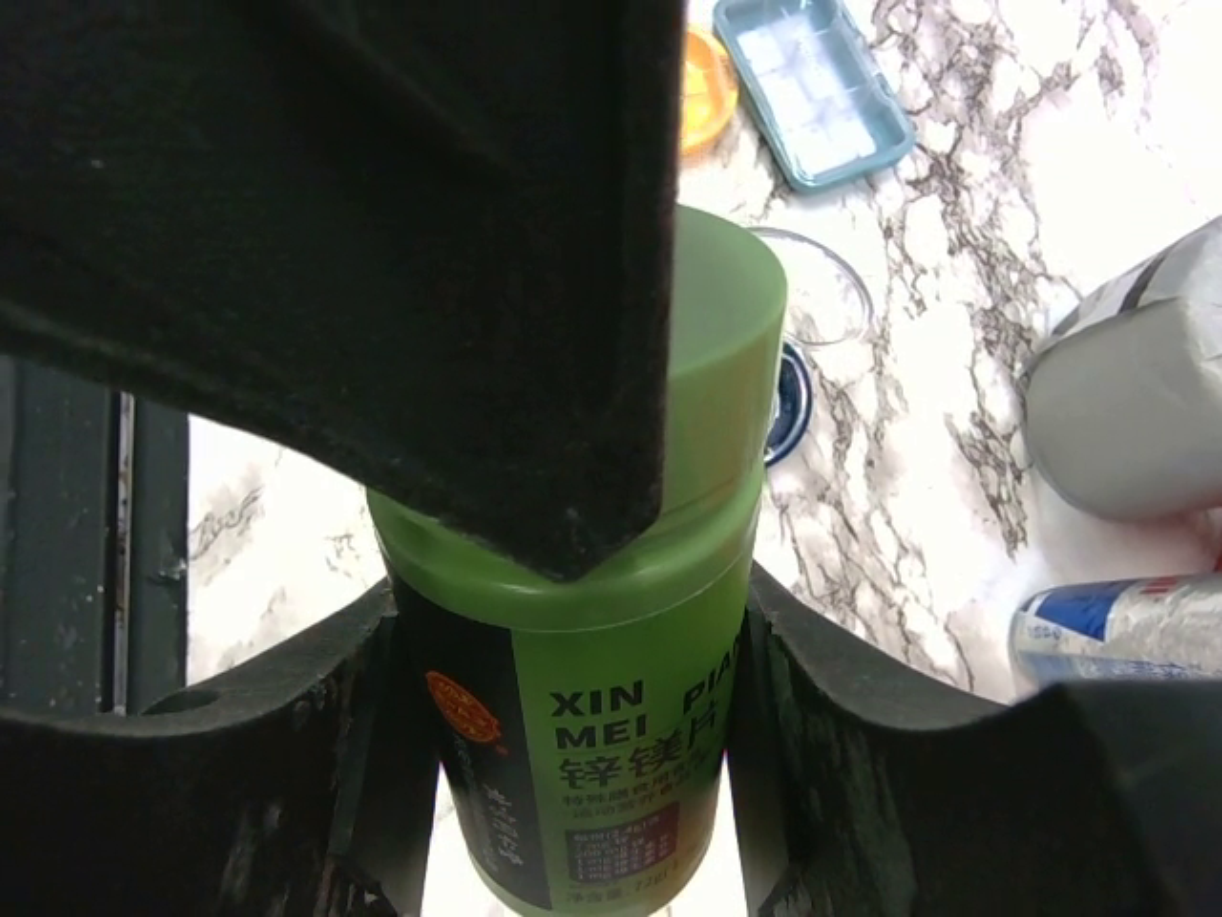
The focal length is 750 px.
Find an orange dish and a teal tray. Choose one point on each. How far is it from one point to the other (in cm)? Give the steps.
Orange dish: at (711, 85), depth ≈ 37.5 cm
Teal tray: at (833, 123), depth ≈ 38.0 cm
Offset across the image ≈ 6.5 cm
Depth offset = 38.0 - 37.5 = 0.5 cm
Straight-line distance = √(offset across the image² + depth offset²) = √(6.5² + 0.5²) = 6.5 cm
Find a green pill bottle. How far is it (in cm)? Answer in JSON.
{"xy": [579, 692], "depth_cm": 8.5}
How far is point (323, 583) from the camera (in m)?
0.334
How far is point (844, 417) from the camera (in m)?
0.357
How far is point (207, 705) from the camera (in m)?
0.073
